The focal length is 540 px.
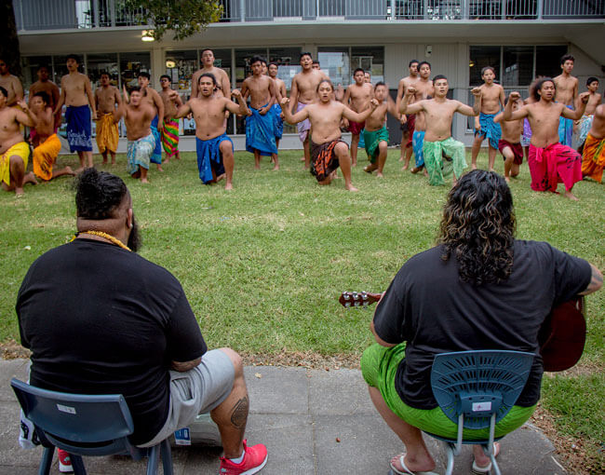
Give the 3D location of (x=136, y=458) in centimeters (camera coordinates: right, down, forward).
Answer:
(-61, 81, 198)

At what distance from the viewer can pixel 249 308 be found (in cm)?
407

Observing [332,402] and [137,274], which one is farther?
[332,402]

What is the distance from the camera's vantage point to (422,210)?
6.46 metres

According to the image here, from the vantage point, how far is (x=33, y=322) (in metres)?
1.81

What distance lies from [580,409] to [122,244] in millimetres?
2431

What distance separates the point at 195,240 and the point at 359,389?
9.51 feet

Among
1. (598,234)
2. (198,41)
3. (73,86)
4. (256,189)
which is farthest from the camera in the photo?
(198,41)

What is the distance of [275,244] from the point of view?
17.3 ft

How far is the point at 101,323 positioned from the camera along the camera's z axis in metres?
1.78

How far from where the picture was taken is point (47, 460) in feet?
6.47

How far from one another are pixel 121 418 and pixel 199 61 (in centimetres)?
1493

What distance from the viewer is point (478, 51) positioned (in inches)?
623

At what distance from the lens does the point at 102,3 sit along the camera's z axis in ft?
50.2

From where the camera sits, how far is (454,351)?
1857 mm

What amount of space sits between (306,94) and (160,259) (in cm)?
557

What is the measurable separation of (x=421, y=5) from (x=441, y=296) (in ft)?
49.9

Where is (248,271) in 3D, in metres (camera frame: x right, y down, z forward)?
(-0.47, 0.29, 4.70)

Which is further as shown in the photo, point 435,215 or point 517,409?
point 435,215

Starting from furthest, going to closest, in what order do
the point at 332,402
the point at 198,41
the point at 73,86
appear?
the point at 198,41
the point at 73,86
the point at 332,402

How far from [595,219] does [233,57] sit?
38.1ft

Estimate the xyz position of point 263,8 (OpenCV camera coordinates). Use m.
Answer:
(-1.09, -6.42, 15.28)

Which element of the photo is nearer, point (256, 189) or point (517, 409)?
point (517, 409)
